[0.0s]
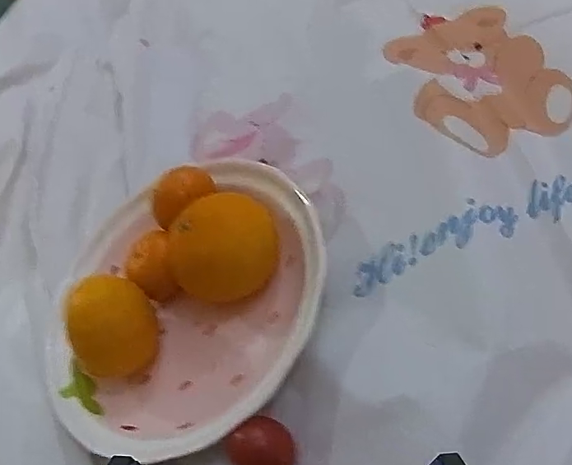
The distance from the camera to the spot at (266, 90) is 37.7 cm.
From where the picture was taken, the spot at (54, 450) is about 28.0 cm away.
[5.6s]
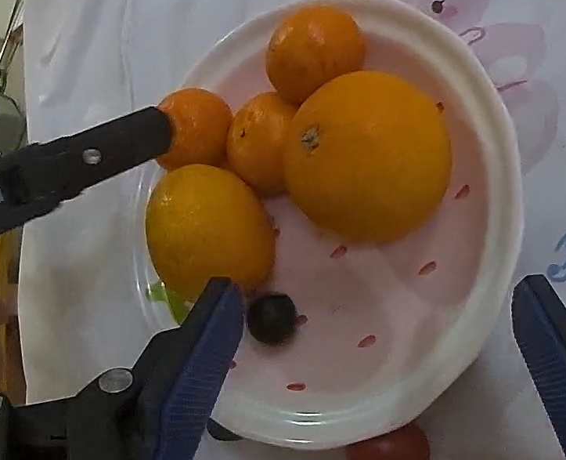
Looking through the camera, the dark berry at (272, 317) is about 20.9 cm away.
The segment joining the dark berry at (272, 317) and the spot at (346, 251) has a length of 4.3 cm.
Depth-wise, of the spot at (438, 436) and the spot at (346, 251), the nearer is the spot at (438, 436).
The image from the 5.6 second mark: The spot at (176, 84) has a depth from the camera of 27.3 cm.
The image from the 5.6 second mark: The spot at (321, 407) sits 18.7 cm from the camera.
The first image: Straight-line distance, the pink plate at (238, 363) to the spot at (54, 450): 14.0 cm.
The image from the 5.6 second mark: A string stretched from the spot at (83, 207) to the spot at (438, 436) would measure 24.7 cm.
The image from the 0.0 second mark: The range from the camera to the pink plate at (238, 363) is 27.1 cm.
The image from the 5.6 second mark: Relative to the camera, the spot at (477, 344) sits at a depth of 14.6 cm.
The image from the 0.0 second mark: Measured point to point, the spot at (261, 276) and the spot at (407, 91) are 14.8 cm apart.
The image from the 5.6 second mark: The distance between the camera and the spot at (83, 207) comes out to 29.9 cm.
